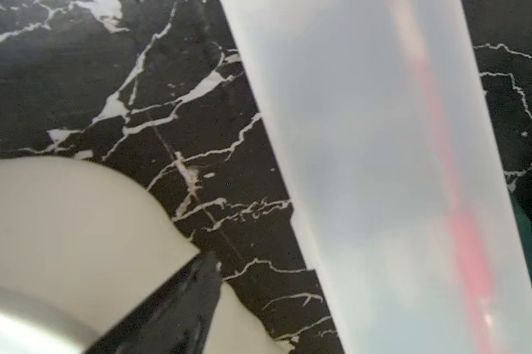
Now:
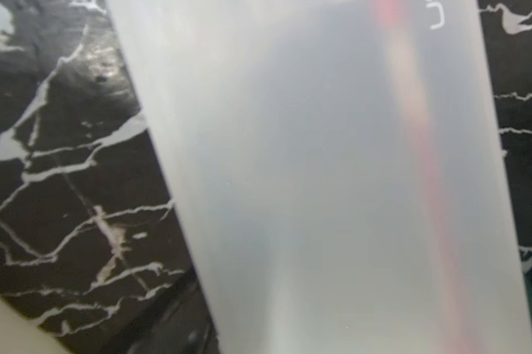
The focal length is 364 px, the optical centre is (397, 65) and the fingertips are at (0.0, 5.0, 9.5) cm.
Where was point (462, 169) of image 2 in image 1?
[453, 97]
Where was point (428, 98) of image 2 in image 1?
[424, 39]
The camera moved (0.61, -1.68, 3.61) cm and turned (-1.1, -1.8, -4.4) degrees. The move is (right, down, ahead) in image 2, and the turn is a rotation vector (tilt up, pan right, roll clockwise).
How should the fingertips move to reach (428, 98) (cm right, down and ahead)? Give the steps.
In image 1: (424, 39)
Lens distortion: small
Corrected for the turn = (424, 39) rotated by (1.1, 1.8, 4.4) degrees = (438, 34)
Shift in y = 34 - 98 = -64 px
Pixels from centre = 34 - 65 = -31 px
Depth = (focal length * move down - pixels from centre * move ahead) / shift = (364 * (-1.68) - (-31) * 3.61) / (-64) = (-611.52 - (-111.91)) / (-64) = -499.61 / (-64) = 7.8 cm
Right of the camera = (x - centre x) * depth / focal length = (428 - 397) * 7.8 / 364 = 0.7 cm
Down from the camera = (y - centre y) * depth / focal length = (98 - 65) * 7.8 / 364 = 0.7 cm
Offset = (right, down, depth) - fingertips = (0.7, 0.7, 7.8) - (0.0, 5.0, 9.5) = (0.7, -4.3, -1.7) cm
Between the fingers? no
